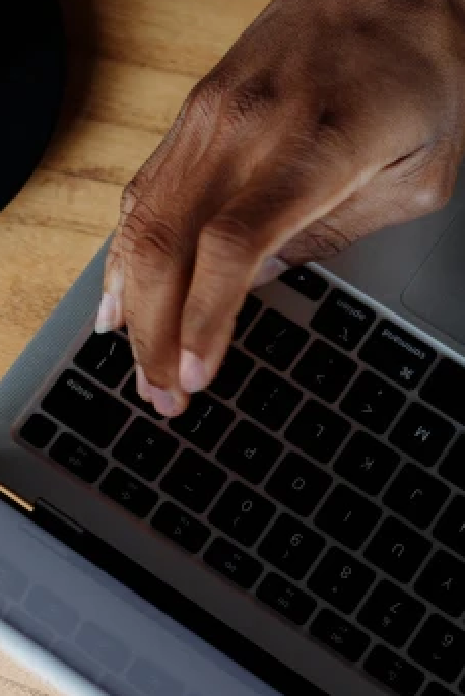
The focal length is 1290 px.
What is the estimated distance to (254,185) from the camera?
1.51 feet

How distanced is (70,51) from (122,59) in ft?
0.08

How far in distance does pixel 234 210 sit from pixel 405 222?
4.6 inches

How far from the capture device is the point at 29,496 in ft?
1.75

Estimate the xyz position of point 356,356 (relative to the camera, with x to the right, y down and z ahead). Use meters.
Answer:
(0.05, 0.00, 0.54)

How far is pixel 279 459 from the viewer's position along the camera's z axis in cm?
53

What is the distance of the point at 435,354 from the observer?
1.79ft

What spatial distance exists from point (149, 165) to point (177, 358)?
0.08m

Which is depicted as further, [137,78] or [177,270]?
[137,78]

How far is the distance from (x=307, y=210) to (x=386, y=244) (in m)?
0.10

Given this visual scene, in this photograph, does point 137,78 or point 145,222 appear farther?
point 137,78

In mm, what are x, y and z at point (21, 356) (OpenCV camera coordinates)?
(-89, 3, 540)

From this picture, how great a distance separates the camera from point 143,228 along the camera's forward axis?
0.47 m

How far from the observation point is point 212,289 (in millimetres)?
440

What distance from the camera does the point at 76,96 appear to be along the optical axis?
0.57 meters

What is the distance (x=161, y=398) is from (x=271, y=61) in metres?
0.14

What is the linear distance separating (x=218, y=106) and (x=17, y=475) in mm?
173

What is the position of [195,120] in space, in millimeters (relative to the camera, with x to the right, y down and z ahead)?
(-14, -87, 491)

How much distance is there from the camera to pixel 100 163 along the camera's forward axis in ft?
1.88

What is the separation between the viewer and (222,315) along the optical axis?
0.44 m
